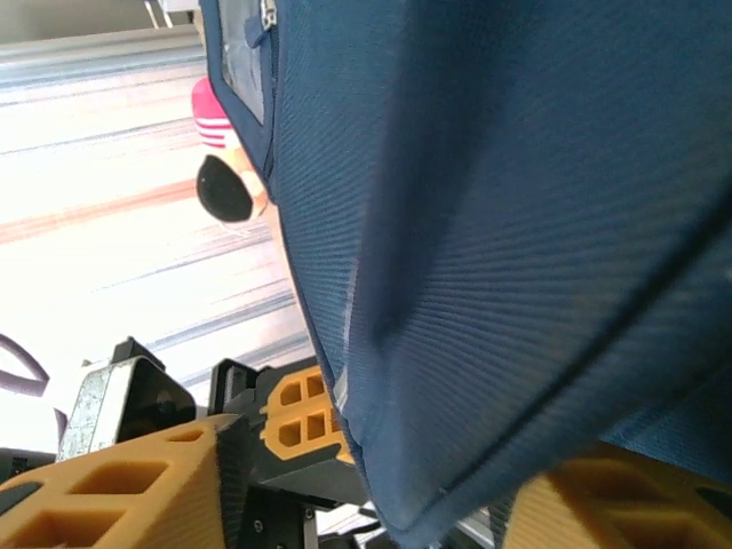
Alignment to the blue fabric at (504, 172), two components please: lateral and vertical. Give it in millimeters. 20 mm to the right and 57 mm up.
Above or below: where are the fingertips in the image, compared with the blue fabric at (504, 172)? Below.
